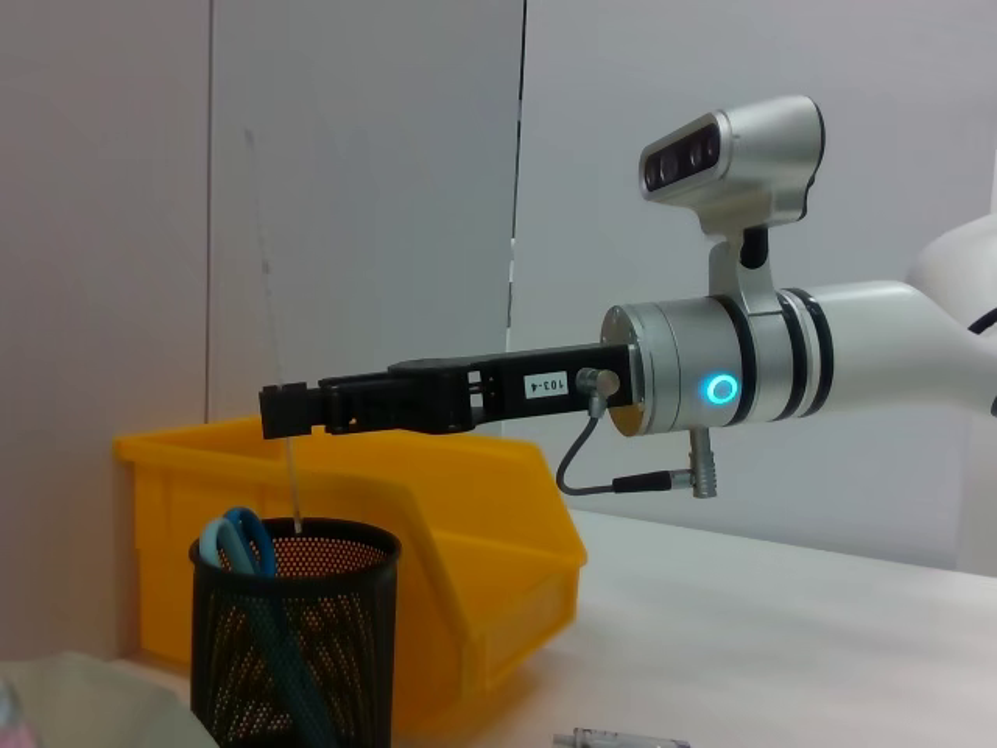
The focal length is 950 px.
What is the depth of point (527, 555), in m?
0.534
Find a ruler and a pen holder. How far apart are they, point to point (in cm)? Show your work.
Ruler: pixel (273, 328), depth ~ 58.7 cm
Pen holder: pixel (295, 638), depth ~ 34.8 cm
Difference in the image plane ~ 14.0 cm
Depth difference = 58.7 - 34.8 = 23.9 cm
Straight-line distance = sqrt(difference in the image plane**2 + depth difference**2) = sqrt(14.0**2 + 23.9**2) = 27.7 cm
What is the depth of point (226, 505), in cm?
47.3
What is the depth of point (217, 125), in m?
0.547
